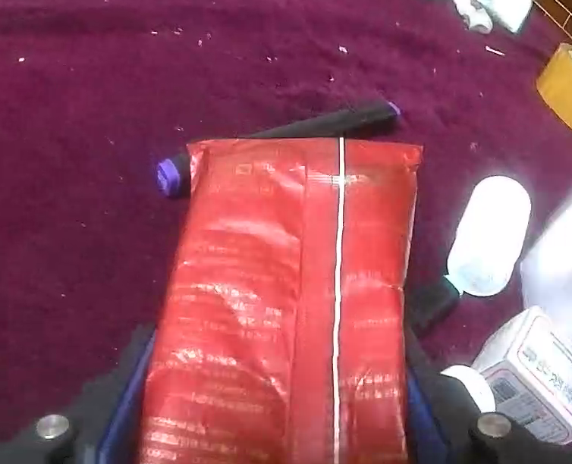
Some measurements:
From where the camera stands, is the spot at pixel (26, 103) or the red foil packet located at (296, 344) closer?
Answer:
The red foil packet located at (296, 344)
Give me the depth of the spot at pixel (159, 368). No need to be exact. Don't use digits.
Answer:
Ten centimetres
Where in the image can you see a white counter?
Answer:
No white counter visible
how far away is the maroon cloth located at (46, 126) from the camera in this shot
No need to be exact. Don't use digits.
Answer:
Nineteen centimetres
